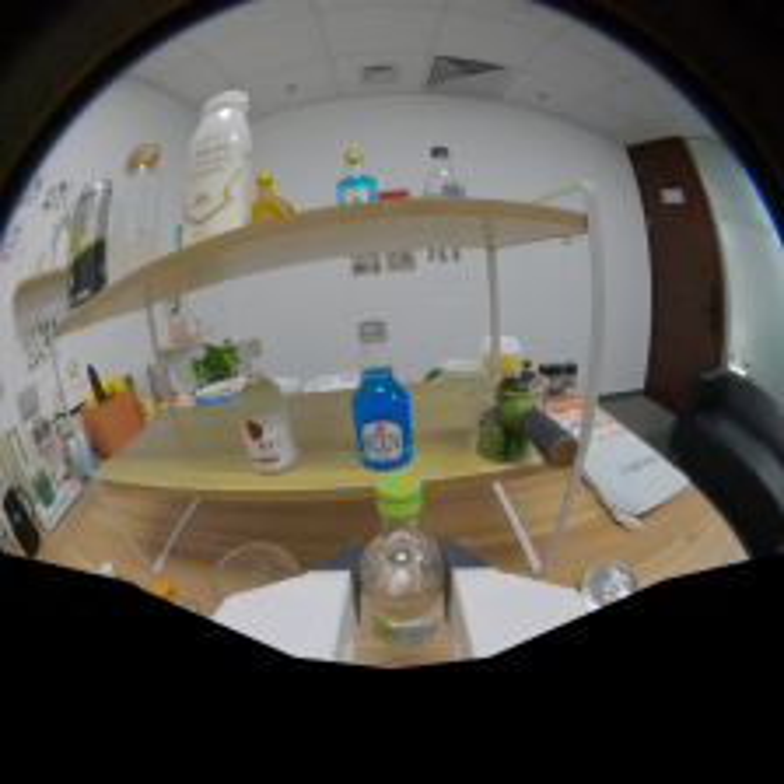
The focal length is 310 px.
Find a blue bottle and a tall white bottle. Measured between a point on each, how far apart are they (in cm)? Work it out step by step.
Blue bottle: at (383, 414), depth ≈ 19.3 cm
Tall white bottle: at (218, 173), depth ≈ 13.2 cm
Gap in the image plane ≈ 19.0 cm
Depth gap = 19.3 - 13.2 = 6.1 cm
Straight-line distance = √(gap in the image plane² + depth gap²) = √(19.0² + 6.1²) = 20.0 cm
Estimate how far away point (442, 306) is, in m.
1.916
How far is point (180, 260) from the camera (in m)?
0.136
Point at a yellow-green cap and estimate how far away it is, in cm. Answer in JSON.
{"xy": [397, 495], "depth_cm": 9.9}
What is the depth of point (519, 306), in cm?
192.6
